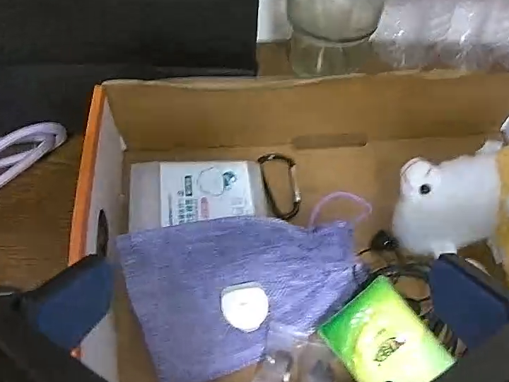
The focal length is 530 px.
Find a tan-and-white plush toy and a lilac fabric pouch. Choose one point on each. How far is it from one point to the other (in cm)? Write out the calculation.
Tan-and-white plush toy: pixel (505, 197), depth ~ 29.9 cm
Lilac fabric pouch: pixel (179, 270), depth ~ 28.4 cm
Offset in the image plane ~ 19.7 cm
Depth offset = 29.9 - 28.4 = 1.5 cm
Distance = sqrt(offset in the image plane**2 + depth offset**2) = sqrt(19.7**2 + 1.5**2) = 19.8 cm
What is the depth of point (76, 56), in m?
0.34
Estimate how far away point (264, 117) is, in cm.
37.0
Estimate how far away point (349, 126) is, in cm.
38.9
